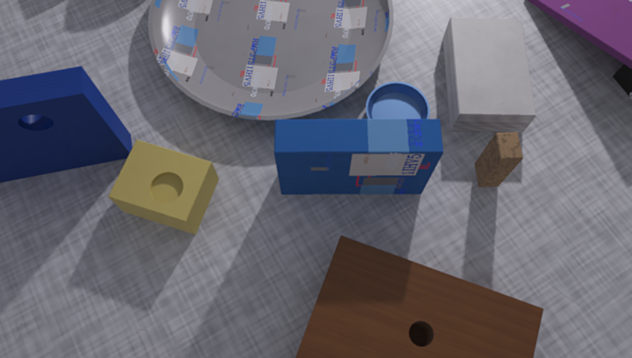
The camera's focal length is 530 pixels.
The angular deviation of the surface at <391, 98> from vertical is 90°.
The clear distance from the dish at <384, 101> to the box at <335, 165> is 2.0 centimetres.
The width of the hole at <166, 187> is 2.5 centimetres.
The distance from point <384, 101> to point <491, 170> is 11.0 centimetres.
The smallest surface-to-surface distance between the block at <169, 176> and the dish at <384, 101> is 13.1 centimetres.
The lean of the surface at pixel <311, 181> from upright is 0°.
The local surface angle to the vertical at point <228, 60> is 90°.
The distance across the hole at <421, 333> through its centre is 1.7 centimetres.
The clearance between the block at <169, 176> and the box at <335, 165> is 5.1 centimetres.
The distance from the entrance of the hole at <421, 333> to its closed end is 2.4 centimetres.
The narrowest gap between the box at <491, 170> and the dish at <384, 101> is 5.0 centimetres.
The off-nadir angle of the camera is 22°.
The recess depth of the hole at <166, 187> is 0.5 centimetres.
